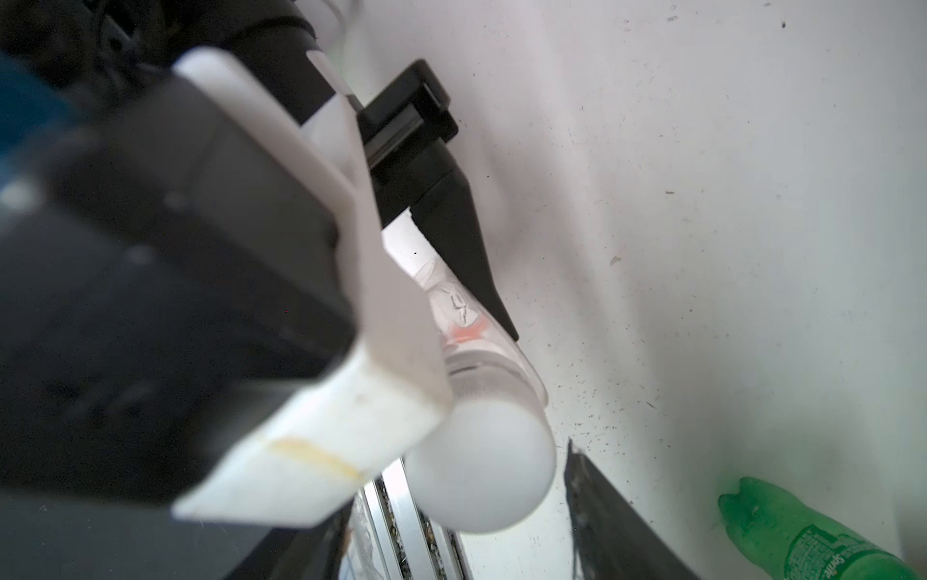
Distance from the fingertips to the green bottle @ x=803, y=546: 30.9 cm.
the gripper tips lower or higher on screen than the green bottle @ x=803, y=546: Higher.
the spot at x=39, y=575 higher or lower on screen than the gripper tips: Lower.
